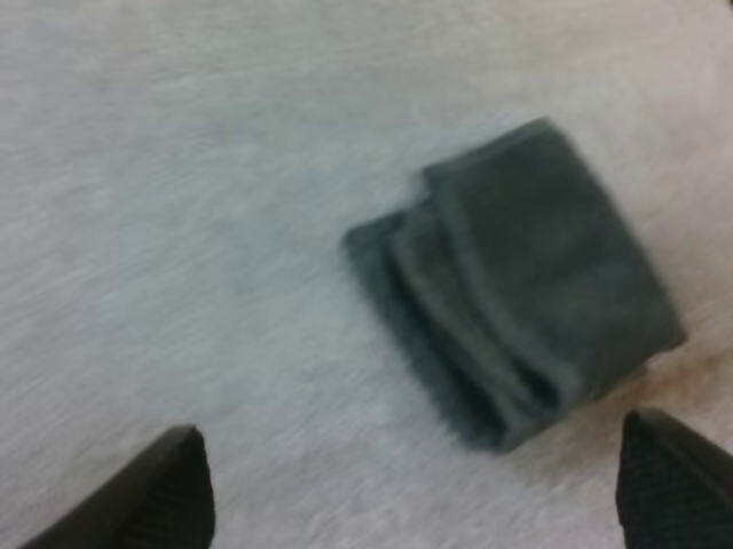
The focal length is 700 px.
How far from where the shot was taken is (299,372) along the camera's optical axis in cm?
29.7

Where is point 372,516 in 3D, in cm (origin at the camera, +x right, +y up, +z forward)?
(-0.3, -9.4, 28.5)

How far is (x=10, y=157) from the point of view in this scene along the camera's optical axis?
0.283m

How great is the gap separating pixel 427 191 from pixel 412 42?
3.77 inches

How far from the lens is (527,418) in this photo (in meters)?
0.312

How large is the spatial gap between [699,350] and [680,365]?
1.8 cm

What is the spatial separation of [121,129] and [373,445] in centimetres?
17.6

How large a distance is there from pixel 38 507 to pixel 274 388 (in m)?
0.094

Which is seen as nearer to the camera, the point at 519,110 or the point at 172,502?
the point at 172,502

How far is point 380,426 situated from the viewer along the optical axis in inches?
11.92

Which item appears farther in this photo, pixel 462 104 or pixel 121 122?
pixel 462 104

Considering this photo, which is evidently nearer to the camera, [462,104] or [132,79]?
[132,79]

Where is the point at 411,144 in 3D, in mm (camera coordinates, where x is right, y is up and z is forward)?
(16, 76, 372)

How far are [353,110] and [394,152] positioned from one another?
0.101 feet

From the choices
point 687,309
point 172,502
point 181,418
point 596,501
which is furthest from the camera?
point 687,309

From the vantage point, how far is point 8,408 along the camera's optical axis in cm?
24.6

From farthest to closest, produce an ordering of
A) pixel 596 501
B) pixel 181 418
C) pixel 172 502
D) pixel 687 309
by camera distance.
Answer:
pixel 687 309, pixel 596 501, pixel 181 418, pixel 172 502

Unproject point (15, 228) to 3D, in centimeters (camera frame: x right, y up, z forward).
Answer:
(-14.1, 2.3, 27.2)

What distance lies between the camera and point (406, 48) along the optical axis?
0.395 m

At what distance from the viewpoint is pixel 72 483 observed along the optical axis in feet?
0.803

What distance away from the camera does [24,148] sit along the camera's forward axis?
0.287 m

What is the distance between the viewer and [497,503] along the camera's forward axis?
0.311 meters

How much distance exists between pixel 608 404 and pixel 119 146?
0.868 ft
